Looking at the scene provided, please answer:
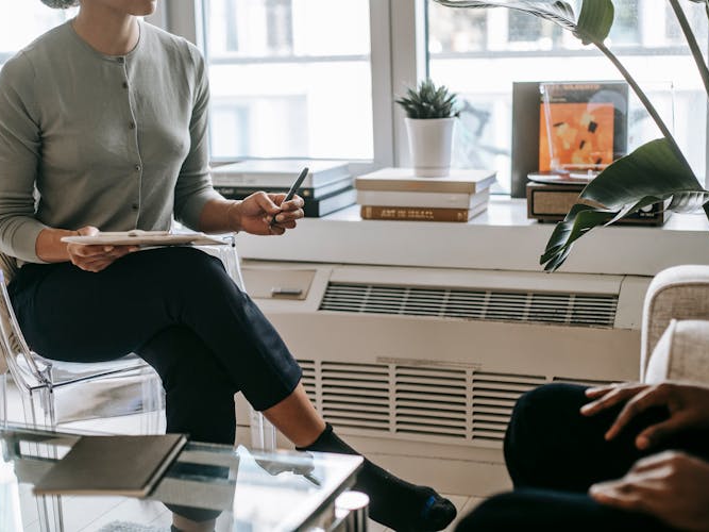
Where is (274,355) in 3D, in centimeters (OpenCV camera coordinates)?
(-14, 16, 186)

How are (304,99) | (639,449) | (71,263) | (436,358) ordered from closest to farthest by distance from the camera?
(639,449), (71,263), (436,358), (304,99)

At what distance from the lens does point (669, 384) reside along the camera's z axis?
136 centimetres

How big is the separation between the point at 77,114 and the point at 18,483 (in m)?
0.74

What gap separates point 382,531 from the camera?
7.25 ft

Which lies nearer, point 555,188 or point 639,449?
point 639,449

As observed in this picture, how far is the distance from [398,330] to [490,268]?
263 mm

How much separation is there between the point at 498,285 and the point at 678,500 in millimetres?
1360

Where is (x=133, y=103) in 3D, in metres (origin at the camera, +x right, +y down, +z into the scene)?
(-0.44, -0.32, 2.07)

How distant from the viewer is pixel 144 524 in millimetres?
1855

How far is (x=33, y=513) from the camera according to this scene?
1.68 metres

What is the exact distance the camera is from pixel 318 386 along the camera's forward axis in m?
2.51

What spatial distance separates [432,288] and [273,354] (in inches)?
26.6

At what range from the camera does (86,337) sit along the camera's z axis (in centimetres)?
193

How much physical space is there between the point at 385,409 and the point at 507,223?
52 cm

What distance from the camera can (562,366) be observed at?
228 cm

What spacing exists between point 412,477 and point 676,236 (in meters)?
0.82

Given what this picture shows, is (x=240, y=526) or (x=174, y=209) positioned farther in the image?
(x=174, y=209)

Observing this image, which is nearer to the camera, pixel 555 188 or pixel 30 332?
pixel 30 332

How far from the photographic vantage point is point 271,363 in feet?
6.06

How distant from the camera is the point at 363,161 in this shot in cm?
294

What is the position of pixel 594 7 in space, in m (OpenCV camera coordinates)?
(0.45, -0.49, 1.98)

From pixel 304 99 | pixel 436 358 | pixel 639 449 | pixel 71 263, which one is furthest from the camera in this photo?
pixel 304 99
